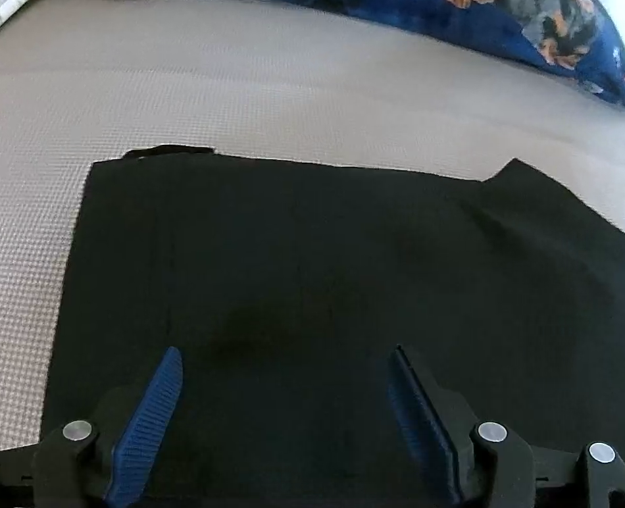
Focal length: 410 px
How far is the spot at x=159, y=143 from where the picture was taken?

236 millimetres

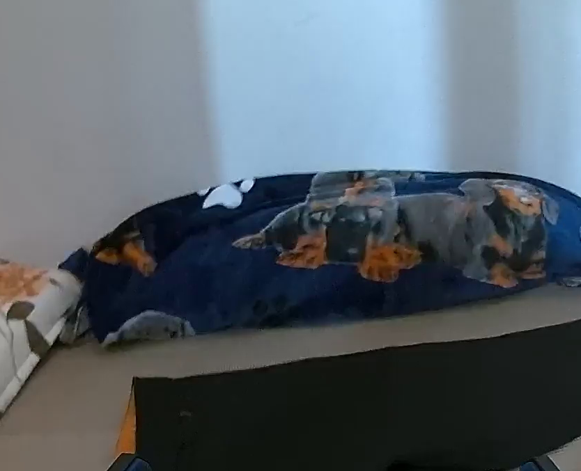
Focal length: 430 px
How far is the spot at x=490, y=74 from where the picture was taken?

628 millimetres

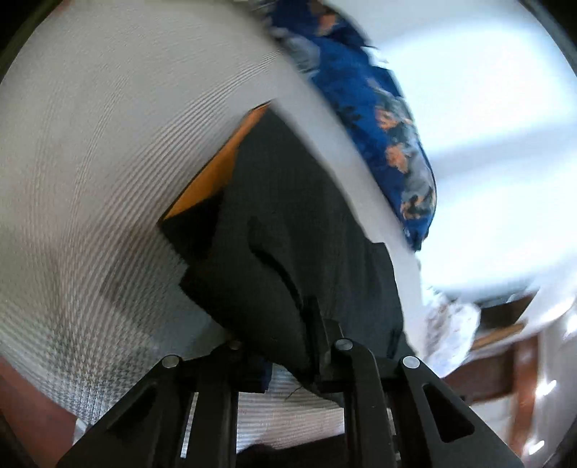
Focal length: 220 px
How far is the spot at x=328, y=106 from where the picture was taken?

392 millimetres

